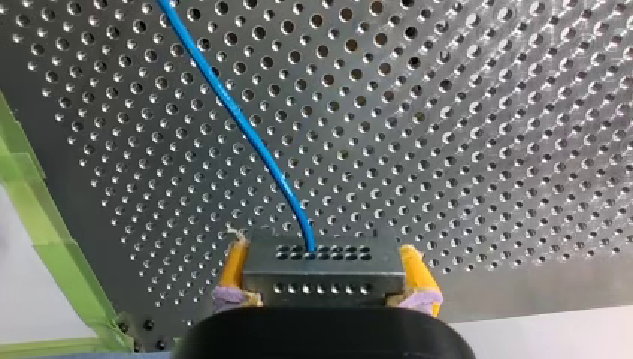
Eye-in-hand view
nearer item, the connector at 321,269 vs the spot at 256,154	The connector at 321,269
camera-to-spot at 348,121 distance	33.6 centimetres
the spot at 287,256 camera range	11.8 centimetres
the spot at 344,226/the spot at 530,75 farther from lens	The spot at 344,226
